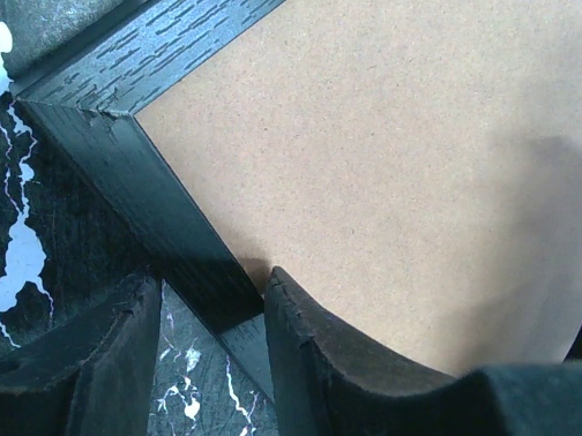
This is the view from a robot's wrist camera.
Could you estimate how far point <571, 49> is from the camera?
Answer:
About 18.8cm.
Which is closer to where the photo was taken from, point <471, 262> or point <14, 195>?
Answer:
Point <14, 195>.
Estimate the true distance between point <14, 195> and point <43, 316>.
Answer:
About 3.8cm.
